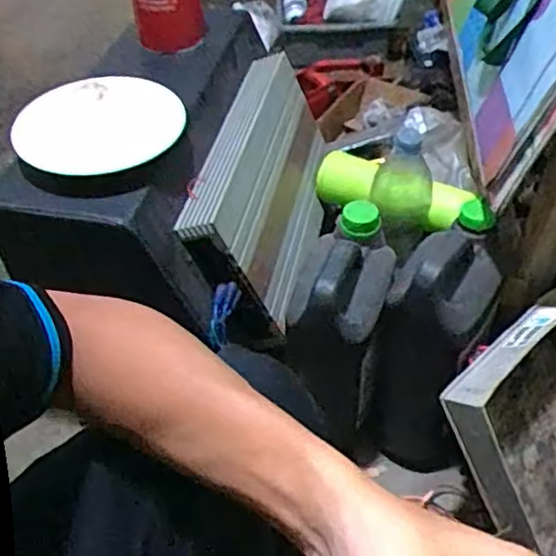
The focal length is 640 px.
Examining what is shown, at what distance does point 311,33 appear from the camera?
165.6 cm

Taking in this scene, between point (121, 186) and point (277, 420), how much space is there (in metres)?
0.46

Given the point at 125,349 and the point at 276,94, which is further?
the point at 276,94

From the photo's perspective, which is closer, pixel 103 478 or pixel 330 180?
pixel 103 478

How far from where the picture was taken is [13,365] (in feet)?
1.24

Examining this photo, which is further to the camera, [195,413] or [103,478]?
[103,478]

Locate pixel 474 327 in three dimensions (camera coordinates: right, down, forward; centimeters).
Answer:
(23.7, 6.0, 77.4)

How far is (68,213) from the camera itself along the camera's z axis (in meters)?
0.72

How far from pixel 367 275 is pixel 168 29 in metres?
0.50

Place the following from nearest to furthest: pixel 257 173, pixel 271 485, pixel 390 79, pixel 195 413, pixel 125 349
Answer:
1. pixel 271 485
2. pixel 195 413
3. pixel 125 349
4. pixel 257 173
5. pixel 390 79

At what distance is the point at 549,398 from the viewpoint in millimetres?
809

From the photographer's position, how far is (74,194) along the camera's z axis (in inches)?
28.60

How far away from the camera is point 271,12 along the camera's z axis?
1.91 meters

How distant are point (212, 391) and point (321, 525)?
0.10 metres

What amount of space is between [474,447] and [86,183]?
0.53 meters

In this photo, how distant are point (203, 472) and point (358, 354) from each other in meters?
0.46

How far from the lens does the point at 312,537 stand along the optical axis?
298mm

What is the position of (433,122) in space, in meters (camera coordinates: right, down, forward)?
(0.253, -0.253, 1.046)

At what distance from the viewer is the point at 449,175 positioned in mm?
1038

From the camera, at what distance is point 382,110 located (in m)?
1.43

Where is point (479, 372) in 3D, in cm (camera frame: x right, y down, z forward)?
(22.6, 10.5, 72.3)

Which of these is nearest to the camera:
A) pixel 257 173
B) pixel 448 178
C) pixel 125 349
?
pixel 125 349

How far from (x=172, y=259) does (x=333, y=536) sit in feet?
1.73
